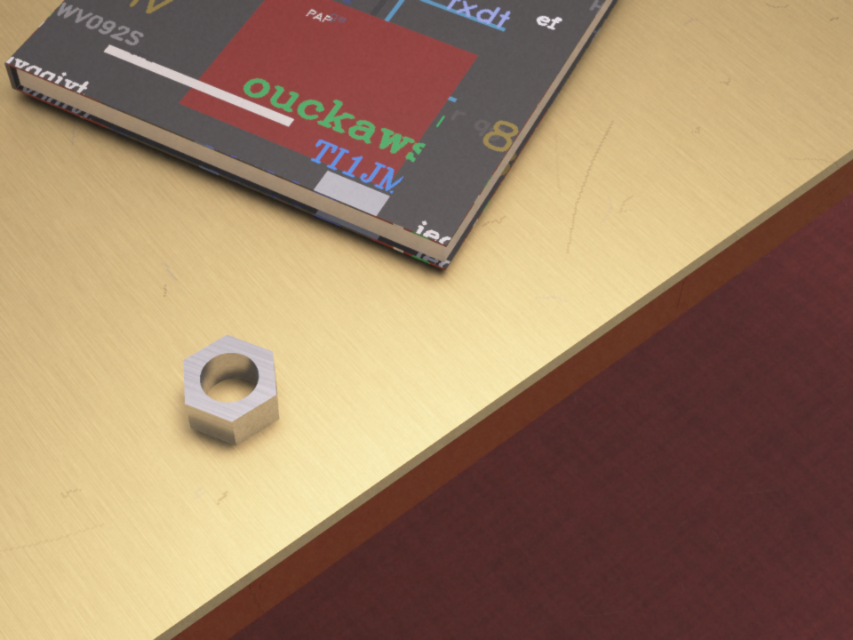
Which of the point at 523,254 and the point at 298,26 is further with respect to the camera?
the point at 298,26

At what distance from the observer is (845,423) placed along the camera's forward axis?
1.170 meters

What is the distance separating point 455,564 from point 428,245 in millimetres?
669

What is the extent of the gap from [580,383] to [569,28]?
123mm

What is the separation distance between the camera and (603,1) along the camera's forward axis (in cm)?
51.3

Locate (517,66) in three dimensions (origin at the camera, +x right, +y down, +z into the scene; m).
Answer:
(0.030, -0.084, 0.495)

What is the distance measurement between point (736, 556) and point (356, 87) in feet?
2.325

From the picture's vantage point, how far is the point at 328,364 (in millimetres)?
447

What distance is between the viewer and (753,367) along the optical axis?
1.199m

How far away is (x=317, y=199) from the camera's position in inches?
18.55

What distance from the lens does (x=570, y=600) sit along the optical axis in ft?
3.553

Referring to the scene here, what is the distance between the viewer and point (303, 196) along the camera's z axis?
0.474 metres

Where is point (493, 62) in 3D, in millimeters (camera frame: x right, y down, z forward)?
(22, -85, 496)

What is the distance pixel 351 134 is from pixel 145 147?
7.1 centimetres

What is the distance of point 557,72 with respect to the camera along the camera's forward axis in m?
0.494

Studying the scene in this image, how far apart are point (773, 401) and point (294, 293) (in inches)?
31.03

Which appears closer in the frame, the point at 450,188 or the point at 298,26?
the point at 450,188

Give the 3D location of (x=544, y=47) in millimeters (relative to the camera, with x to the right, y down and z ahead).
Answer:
(39, -91, 501)

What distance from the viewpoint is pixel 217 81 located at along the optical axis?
0.490m

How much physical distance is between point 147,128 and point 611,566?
0.695 metres
